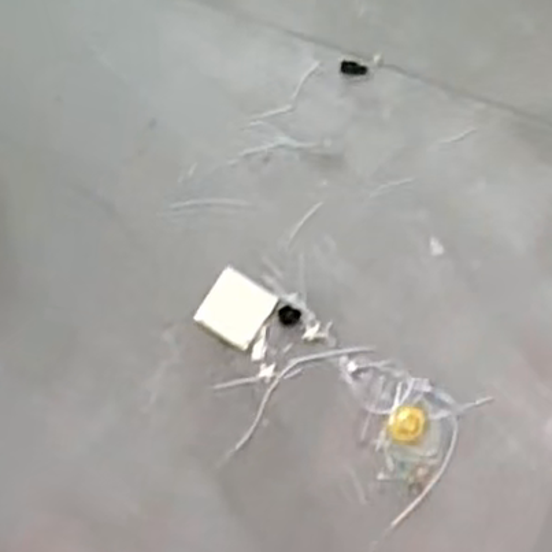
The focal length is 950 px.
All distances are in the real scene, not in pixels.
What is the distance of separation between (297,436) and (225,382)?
0.167ft

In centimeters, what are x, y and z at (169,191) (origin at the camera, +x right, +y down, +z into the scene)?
(-6.1, -4.8, 53.9)

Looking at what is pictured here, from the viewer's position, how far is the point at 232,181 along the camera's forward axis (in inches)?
21.16

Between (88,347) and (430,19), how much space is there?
10.66 inches

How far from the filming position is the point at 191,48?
1.759 feet

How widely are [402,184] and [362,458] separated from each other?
0.511 ft

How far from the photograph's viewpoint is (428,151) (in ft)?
1.772

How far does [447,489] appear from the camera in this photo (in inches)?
20.92

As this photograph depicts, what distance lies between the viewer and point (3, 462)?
527 mm

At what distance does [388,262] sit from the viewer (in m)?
0.537

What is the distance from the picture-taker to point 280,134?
1.765ft

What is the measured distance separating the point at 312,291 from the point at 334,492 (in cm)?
11.4

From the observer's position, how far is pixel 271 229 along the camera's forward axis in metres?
0.537

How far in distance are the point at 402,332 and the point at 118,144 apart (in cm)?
19.3

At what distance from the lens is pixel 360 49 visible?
1.786ft

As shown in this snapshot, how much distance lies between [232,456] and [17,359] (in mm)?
136

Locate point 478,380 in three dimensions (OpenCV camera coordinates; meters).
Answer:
(0.113, 0.058, 0.534)

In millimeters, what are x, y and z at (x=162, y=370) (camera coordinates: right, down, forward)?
(-64, 54, 533)
